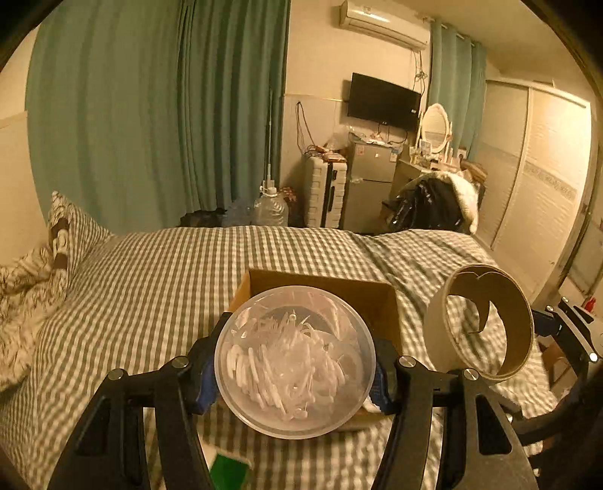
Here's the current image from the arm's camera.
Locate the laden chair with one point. (433, 207)
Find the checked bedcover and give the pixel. (151, 287)
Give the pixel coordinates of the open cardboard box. (362, 292)
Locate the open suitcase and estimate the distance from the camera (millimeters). not in this picture
